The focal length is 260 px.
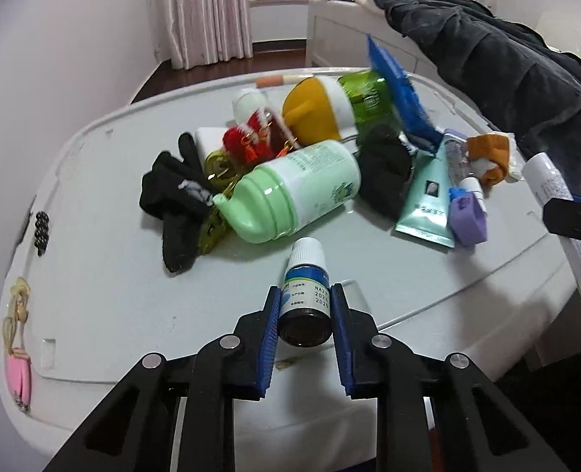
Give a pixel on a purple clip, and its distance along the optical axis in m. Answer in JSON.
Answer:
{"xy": [468, 215], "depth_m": 0.147}

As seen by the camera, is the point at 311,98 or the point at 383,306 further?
the point at 311,98

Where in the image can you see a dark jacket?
[514,76]

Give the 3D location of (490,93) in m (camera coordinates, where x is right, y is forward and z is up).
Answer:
(0.329, 0.282, 0.238)

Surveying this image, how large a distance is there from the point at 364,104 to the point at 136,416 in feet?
0.717

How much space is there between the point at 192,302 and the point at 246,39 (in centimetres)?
187.9

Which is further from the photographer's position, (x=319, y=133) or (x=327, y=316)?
(x=319, y=133)

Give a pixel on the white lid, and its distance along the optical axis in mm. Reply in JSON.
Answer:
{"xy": [307, 254], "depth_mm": 134}

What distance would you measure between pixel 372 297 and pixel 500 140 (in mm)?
190

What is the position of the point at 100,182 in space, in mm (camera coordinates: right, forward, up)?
(-201, 214, 55)

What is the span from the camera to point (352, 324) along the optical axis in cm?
8.6

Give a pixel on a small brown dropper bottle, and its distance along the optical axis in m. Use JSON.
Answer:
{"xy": [306, 290], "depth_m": 0.107}

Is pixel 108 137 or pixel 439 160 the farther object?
pixel 108 137

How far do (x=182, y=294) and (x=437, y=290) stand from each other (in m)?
0.161

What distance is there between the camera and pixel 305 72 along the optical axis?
34.0 cm

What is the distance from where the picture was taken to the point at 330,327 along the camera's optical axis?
99mm

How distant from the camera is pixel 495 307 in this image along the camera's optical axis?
0.132 metres

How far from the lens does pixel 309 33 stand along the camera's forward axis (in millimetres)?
1061

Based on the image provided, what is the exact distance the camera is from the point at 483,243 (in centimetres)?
16.4

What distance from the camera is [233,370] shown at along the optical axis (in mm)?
68

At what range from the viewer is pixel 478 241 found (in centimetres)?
14.9
